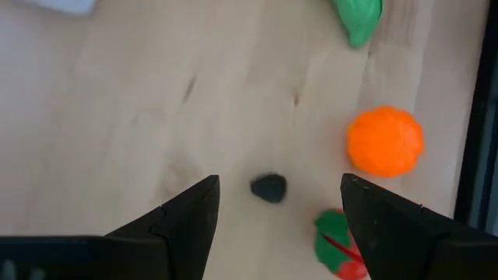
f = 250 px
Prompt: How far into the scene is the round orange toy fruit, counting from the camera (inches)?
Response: Around 6.2 in.

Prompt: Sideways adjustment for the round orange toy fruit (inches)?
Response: 2.9 in right.

